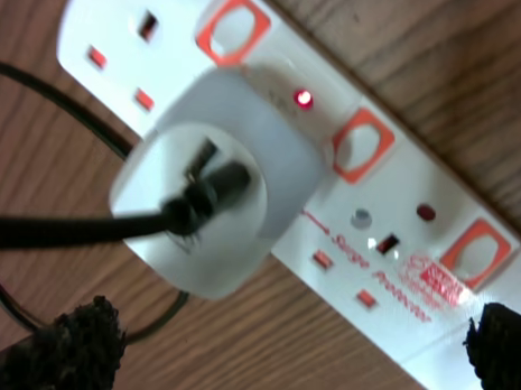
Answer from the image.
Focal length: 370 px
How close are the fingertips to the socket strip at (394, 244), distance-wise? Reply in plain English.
Right now, the socket strip at (394, 244) is 4.6 centimetres from the gripper tips.

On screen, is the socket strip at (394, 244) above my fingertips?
Yes.

